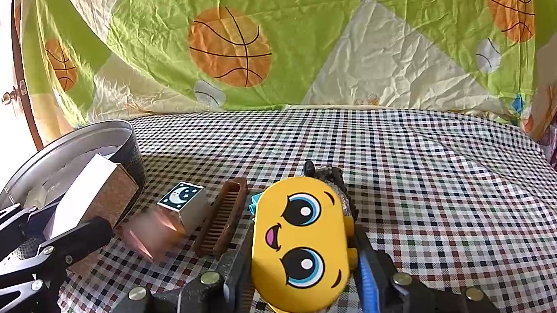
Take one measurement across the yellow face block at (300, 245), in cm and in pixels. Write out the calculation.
Real size ≈ 3.7 cm
Edges: (252, 245), (347, 245)
Size in the image = 347 - 252 = 95 px
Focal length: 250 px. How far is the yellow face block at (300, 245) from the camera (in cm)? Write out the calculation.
Distance = focal length × real size / size in the image = 250 × 3.7 / 95 = 9.7 cm
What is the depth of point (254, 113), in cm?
46.4
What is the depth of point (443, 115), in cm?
39.9
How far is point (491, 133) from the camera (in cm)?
33.7
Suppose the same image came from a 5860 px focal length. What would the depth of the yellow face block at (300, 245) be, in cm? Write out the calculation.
Distance = focal length × real size / size in the image = 5860 × 3.7 / 95 = 228.2 cm
